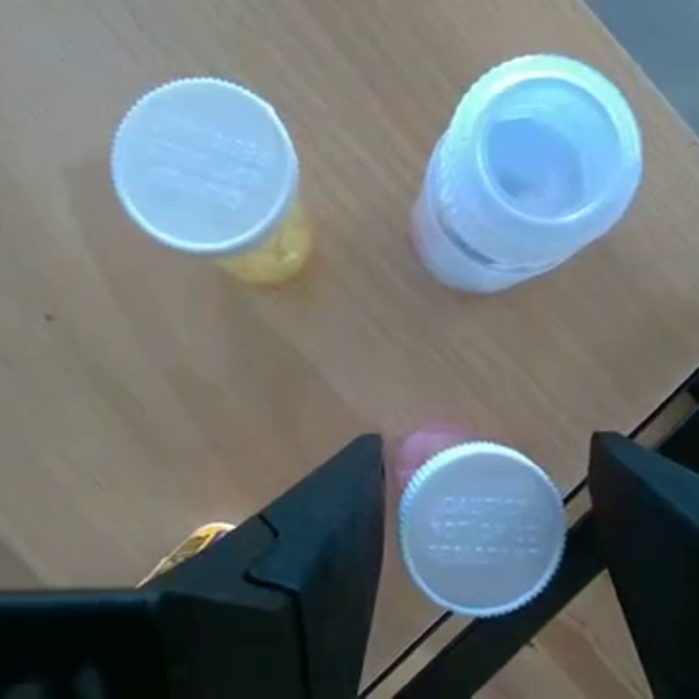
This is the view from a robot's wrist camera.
Operator: To stop the yellow-pill vial at (202, 152) from being pushed sideways into the small white bottle at (531, 183), which side of the yellow-pill vial at (202, 152) should a stopper go on, right or left, as the camera sees it?
Robot: right
Operator: To get the yellow-pill vial at (202, 152) sliding toward the small white bottle at (531, 183), which side of it do I hit, right or left, camera view?
Robot: left
